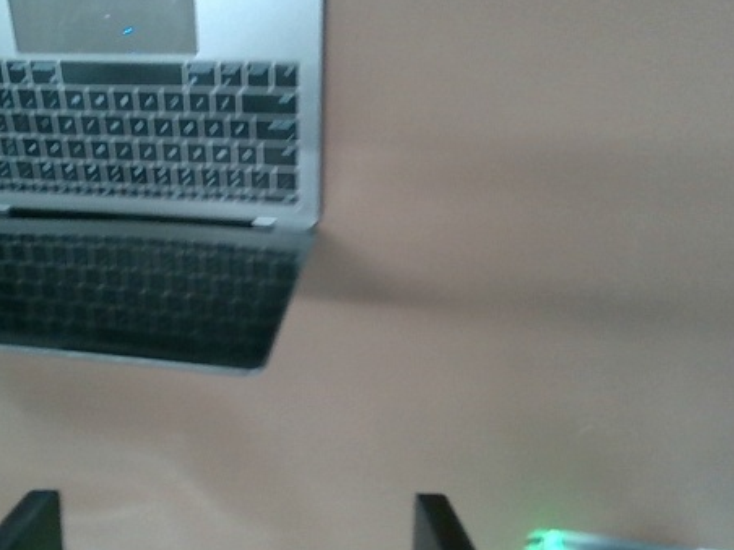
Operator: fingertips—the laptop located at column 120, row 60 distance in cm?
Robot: 36.6 cm.
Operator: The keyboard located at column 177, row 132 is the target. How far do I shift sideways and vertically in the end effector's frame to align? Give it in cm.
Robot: Left: 6.4 cm, up: 13.3 cm.
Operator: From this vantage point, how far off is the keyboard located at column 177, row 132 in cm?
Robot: 45.6 cm.
